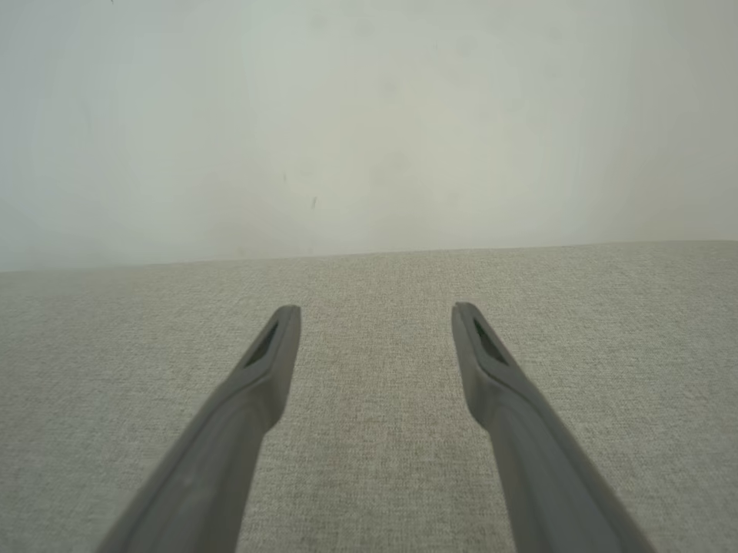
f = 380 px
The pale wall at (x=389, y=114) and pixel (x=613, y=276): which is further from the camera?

Looks like the pale wall at (x=389, y=114).

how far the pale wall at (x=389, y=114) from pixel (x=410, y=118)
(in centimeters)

2.5 centimetres

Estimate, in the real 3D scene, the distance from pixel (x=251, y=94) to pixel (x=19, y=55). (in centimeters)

About 27.8 centimetres.

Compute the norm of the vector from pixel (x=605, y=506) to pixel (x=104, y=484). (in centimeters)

Roughly 18.2 centimetres.

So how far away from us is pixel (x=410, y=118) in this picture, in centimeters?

The camera is 44.6 centimetres from pixel (x=410, y=118).

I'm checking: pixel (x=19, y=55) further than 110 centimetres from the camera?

no

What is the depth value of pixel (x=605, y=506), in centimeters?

It's about 5.3 centimetres away.

